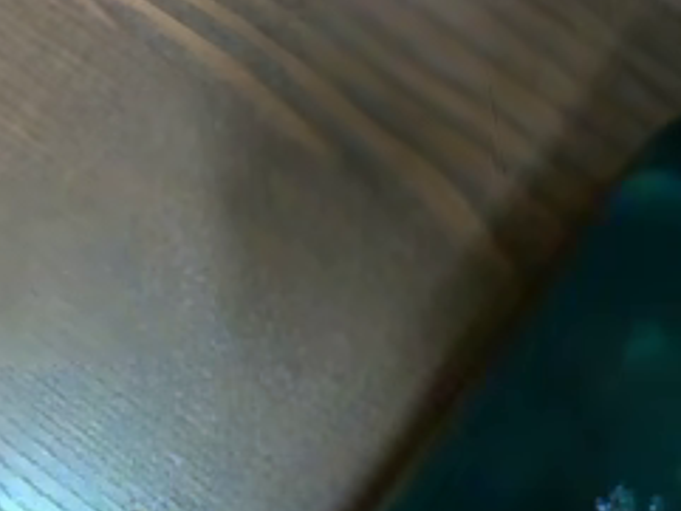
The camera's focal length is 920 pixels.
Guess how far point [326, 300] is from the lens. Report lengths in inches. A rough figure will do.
11 in.

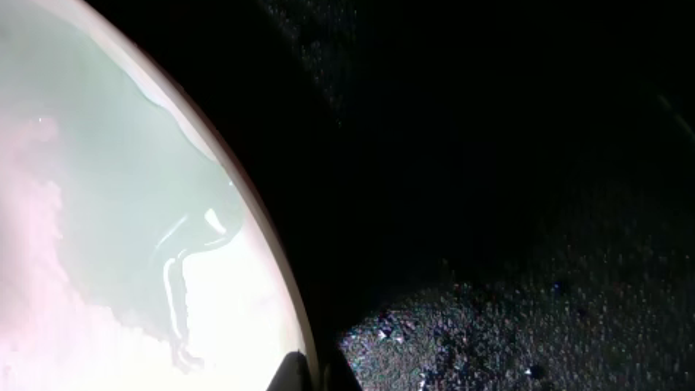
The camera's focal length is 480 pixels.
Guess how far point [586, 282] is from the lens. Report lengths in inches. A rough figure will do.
4 in.

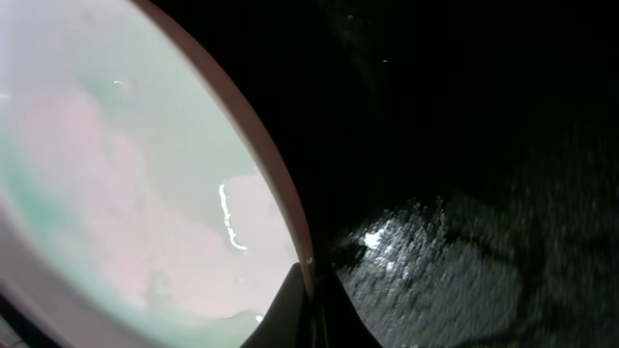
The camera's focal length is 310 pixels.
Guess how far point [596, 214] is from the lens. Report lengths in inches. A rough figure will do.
3 in.

